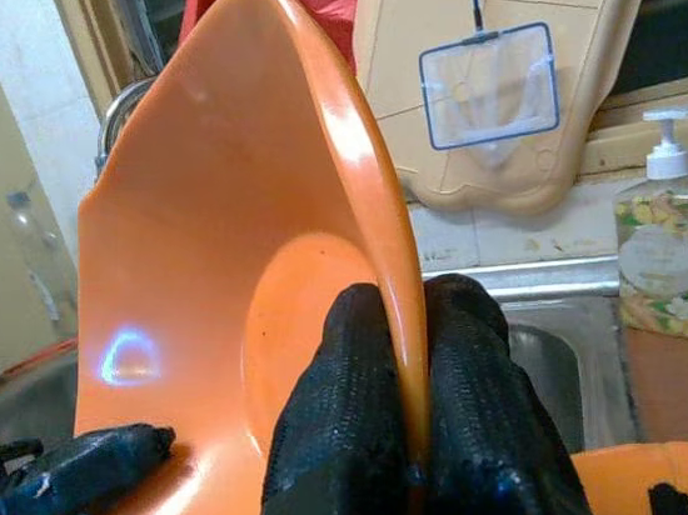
how far away is the spot at (x=541, y=38) from the camera in this shot
Measure in meters. 0.460 m.
Out of the spot at (x=554, y=345) and the spot at (x=417, y=60), which one is the farther away? The spot at (x=417, y=60).
Distance of the spot at (x=105, y=349) relative to the spot at (x=75, y=135)? Measure in meters. 0.666 m.
Need to know if the spot at (x=75, y=135) is further from the camera than the spot at (x=419, y=83). Yes.
Between the spot at (x=417, y=60) and the spot at (x=150, y=11), what's the distance? Measure in meters. 0.461 m.
How do the spot at (x=150, y=11) and the spot at (x=105, y=349) compare, which is closer to the camera? The spot at (x=105, y=349).
